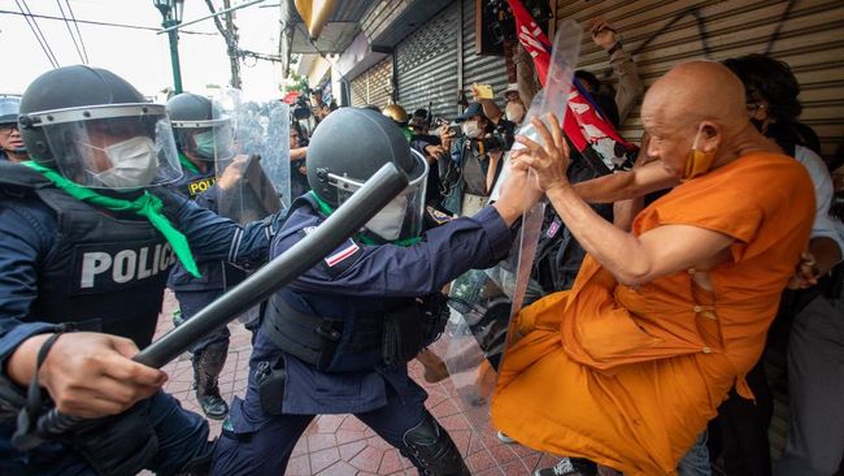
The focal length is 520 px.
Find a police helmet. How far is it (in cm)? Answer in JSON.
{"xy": [98, 130], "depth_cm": 107.1}
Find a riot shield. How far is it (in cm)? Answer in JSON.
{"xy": [510, 275], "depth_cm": 118.5}
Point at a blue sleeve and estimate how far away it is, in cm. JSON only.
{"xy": [418, 262], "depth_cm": 94.2}
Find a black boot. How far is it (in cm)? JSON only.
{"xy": [209, 379], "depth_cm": 212.7}
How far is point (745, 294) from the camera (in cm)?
93.6
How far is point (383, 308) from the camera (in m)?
1.165
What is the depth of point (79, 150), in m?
1.062
